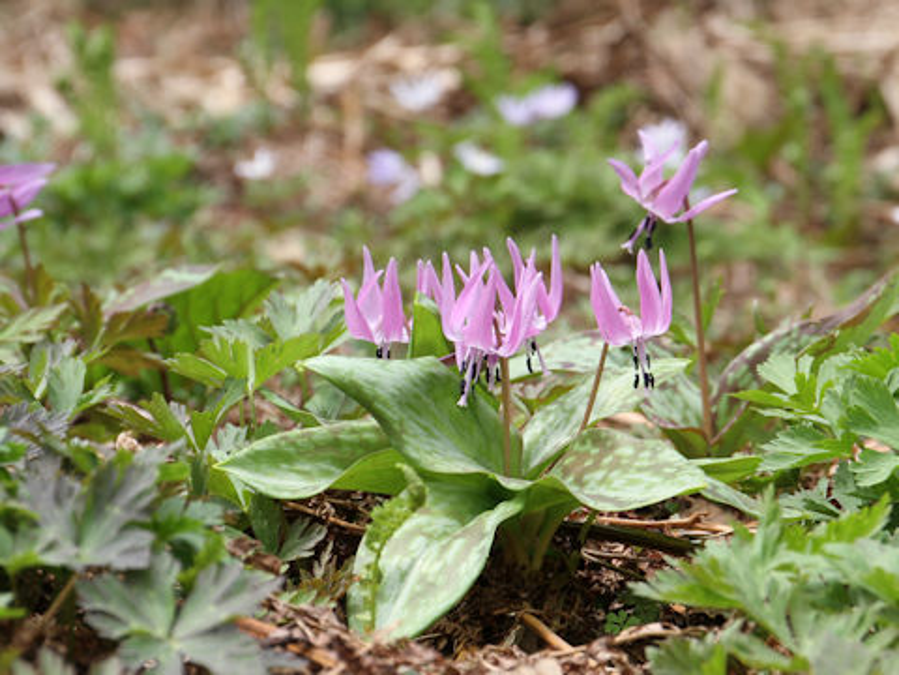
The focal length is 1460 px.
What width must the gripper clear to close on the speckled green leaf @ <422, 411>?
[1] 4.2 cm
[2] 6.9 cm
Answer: 1
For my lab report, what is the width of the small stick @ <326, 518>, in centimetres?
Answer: 0.3 cm
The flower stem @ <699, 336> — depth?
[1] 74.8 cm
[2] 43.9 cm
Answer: 1
